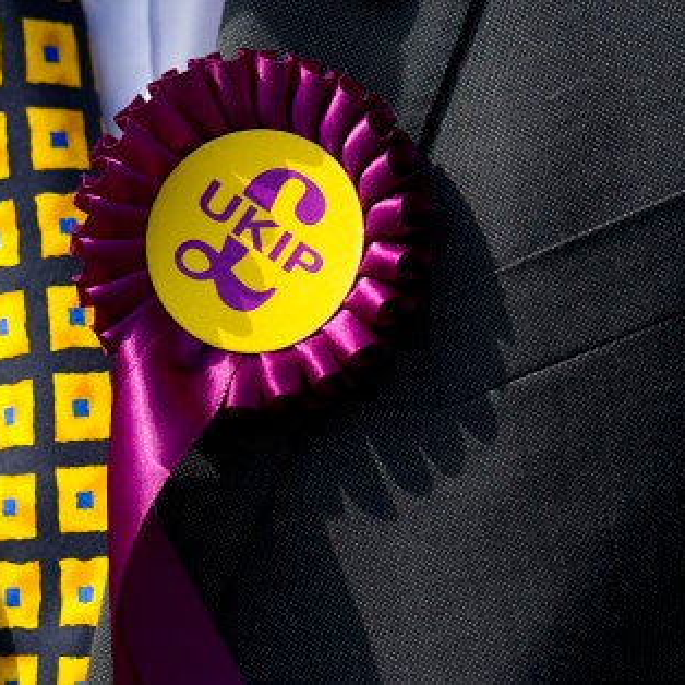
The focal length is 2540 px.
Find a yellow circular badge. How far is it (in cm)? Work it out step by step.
Location: (256, 241)
Opposite edges: (195, 337), (313, 142)
Size in pixels = √((313 - 195)² + (337 - 142)²) = 228 px
Real size ≈ 5.0 cm
Depth = focal length · real size / size in pixels = 2540 · 5.0 / 228 = 55.7 cm
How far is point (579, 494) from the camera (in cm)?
54.7
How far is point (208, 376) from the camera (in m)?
0.558
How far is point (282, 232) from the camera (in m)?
0.558
